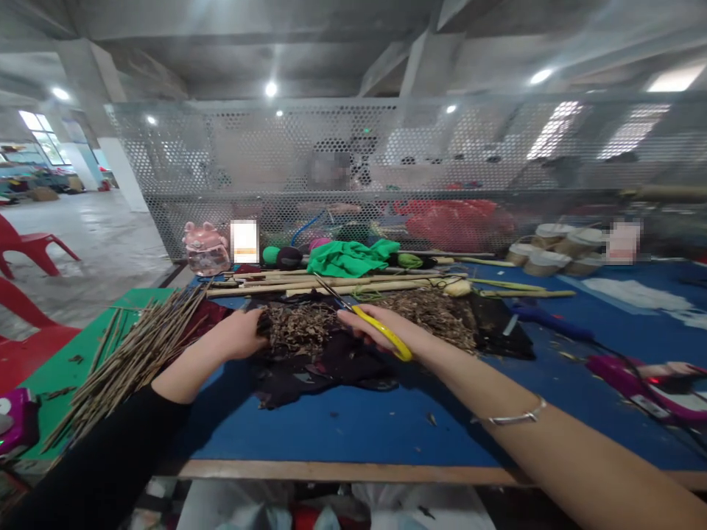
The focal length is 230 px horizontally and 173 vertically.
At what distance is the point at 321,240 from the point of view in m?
0.64

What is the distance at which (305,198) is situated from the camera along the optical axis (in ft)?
3.78

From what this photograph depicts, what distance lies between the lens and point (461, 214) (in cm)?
88.8

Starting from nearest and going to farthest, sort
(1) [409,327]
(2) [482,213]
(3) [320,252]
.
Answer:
(1) [409,327] → (3) [320,252] → (2) [482,213]

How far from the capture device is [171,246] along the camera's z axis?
1.931 feet

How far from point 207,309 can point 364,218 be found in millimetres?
854

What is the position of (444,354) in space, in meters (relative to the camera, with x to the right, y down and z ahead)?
(0.093, 0.131, 0.296)

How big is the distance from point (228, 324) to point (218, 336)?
0.04m

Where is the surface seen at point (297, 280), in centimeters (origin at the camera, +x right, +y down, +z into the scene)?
(-13.1, 4.8, 53.9)

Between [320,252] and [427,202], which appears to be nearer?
[320,252]

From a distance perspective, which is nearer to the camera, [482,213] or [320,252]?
[320,252]

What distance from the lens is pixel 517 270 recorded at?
2.720ft

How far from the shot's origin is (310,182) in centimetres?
121.6

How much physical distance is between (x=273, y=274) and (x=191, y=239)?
241 mm

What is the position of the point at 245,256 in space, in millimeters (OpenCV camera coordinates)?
(-305, -32, 607)

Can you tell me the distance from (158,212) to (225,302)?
41.5cm

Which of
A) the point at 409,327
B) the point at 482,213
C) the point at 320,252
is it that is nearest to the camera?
the point at 409,327

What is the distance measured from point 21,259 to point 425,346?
4181mm

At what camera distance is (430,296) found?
564mm

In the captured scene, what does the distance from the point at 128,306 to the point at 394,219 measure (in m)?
1.07

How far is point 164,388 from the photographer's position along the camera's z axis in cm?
18.3

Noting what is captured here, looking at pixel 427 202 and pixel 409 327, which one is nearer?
pixel 409 327

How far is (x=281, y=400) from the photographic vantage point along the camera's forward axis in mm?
298
